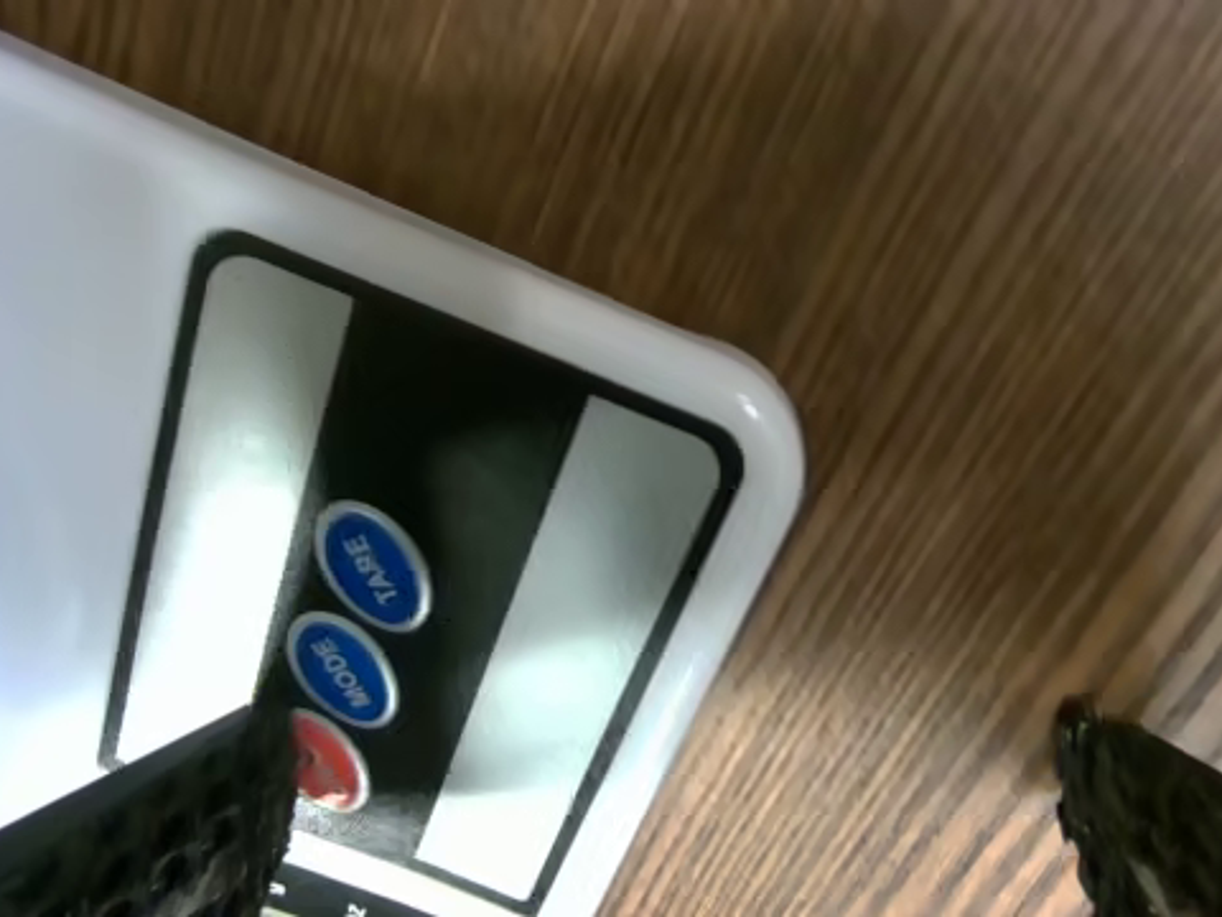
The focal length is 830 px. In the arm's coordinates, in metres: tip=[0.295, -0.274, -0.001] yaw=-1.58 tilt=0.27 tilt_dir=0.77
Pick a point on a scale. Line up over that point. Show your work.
Scale: pixel (57, 281)
Going straight down, the gripper lands at: (687, 753)
Error right in the picture: about -0.060 m
Error up in the picture: about 0.052 m
Picture right, in the arm's axes = (cos(yaw), sin(yaw)) = (cos(-1.58), sin(-1.58)) = (-0.009, -1.000)
Picture up, in the arm's axes = (-sin(yaw), cos(yaw)) = (1.000, -0.009)
Move = error right * picture right + error up * picture up = -0.060 * (-0.009, -1.000) + 0.052 * (1.000, -0.009) = (0.053, 0.060) m
Goal = tip + move = (0.295, -0.274) + (0.053, 0.060) = (0.348, -0.214) m
Length of the move = sqrt(0.053^2 + 0.060^2) = 0.080 m
Lined up already (within 0.02 m)? 0.080 >= 0.02, so no
